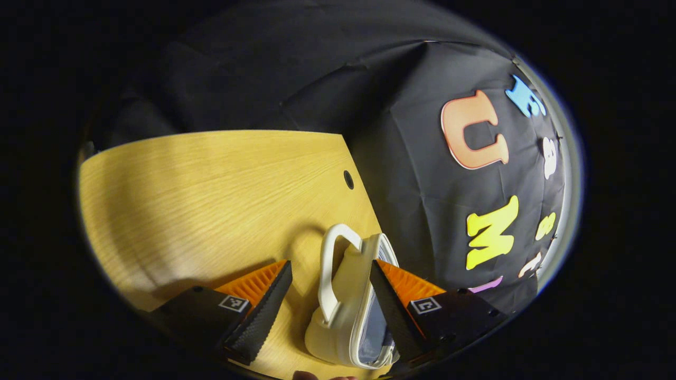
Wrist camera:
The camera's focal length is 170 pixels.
### With the surface at (259, 262) as zero, what's the depth of the surface at (440, 236)? [mm] No need to be exact. Use a full sentence.
The surface at (440, 236) sits deeper in the scene than the surface at (259, 262), by 406 millimetres.

### Next: the black cloth wall at pixel (296, 79) or the surface at (377, 211), which is closer to the camera? Use a full sentence.
Between the black cloth wall at pixel (296, 79) and the surface at (377, 211), the one more in the foreground is the black cloth wall at pixel (296, 79).

### the depth at the surface at (339, 83)? [mm] No need to be exact. Use a full sentence.
As far as I can tell, the surface at (339, 83) is 428 millimetres from the camera.

### Which of the two, the surface at (421, 227) or the surface at (224, 106), is further from the camera? Use a full sentence.
From the camera's viewpoint, the farther of the surface at (421, 227) and the surface at (224, 106) is the surface at (421, 227).

### How far into the scene is the surface at (371, 94), counting from the camera? [mm] No need to be exact. Use a full sentence.
The surface at (371, 94) has a depth from the camera of 431 millimetres.

